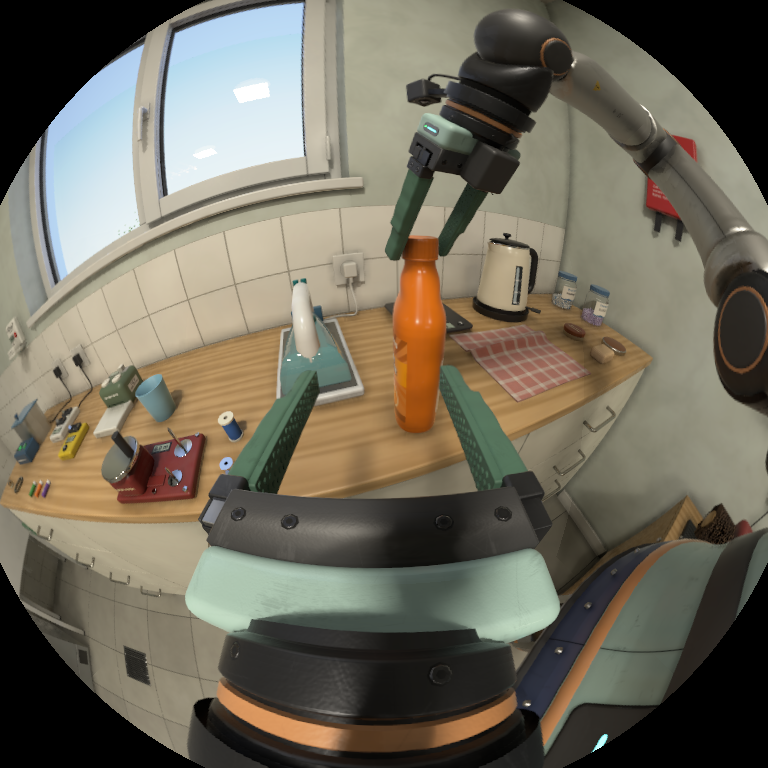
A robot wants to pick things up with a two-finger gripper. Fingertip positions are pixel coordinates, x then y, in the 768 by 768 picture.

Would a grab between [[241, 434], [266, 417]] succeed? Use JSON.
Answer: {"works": false, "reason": "finger_hits_object"}

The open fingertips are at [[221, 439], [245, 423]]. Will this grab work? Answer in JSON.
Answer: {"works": true}

